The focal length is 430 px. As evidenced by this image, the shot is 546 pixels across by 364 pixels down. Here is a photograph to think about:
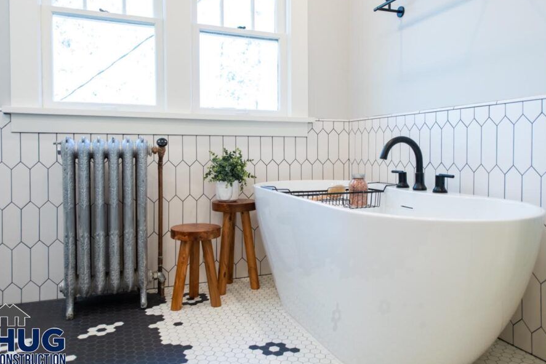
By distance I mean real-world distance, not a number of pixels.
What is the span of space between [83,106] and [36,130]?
27 centimetres

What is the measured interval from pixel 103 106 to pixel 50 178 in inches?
18.8

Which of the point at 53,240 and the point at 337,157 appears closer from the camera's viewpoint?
the point at 53,240

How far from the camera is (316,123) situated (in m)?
2.84

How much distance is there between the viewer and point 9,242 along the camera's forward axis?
2.22 metres

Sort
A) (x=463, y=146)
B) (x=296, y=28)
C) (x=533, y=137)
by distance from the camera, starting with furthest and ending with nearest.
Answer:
(x=296, y=28) → (x=463, y=146) → (x=533, y=137)

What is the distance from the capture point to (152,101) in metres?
2.50

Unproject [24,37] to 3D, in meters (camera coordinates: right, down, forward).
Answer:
(-1.25, -0.73, 2.19)

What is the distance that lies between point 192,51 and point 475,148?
1650mm

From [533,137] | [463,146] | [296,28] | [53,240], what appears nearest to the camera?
[533,137]

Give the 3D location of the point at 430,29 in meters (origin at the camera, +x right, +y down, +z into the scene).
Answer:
(0.79, -0.77, 2.11)

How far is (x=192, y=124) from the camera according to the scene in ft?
8.23

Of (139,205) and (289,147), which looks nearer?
(139,205)

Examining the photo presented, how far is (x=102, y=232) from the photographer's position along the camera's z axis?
2.08 meters

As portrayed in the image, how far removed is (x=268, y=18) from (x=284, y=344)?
2.03m

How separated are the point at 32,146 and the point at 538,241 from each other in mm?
2282

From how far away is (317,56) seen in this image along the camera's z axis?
9.27 feet

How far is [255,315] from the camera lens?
6.79ft

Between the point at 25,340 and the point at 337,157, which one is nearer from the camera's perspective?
the point at 25,340

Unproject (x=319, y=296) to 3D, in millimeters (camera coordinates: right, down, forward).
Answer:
(177, 437, 1637)

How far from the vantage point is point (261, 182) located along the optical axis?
271 centimetres

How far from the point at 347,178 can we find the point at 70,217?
172cm

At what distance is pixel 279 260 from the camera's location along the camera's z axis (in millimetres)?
1995
